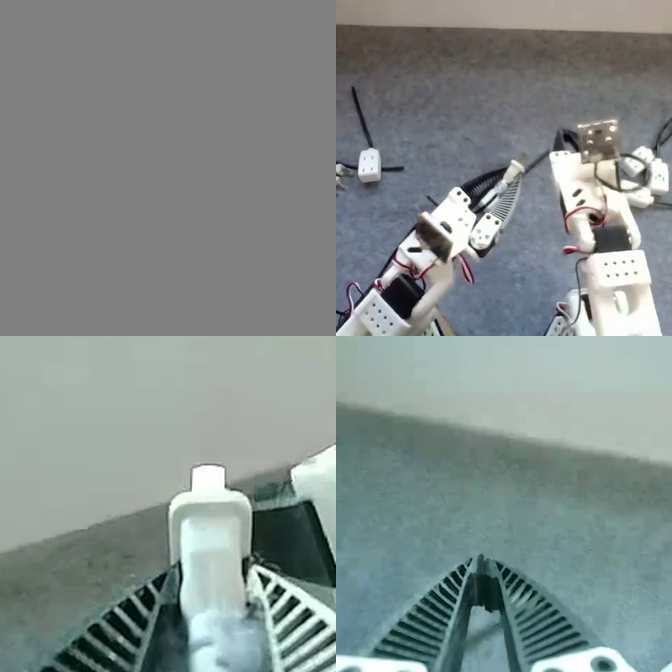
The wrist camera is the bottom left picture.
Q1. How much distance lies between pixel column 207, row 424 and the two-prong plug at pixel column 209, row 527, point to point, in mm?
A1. 464 mm

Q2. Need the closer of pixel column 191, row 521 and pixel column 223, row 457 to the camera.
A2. Pixel column 191, row 521

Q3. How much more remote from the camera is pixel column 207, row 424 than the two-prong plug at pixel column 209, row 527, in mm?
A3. 457 mm

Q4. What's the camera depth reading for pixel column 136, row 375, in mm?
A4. 526 mm

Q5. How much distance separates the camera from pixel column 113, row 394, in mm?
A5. 522 mm

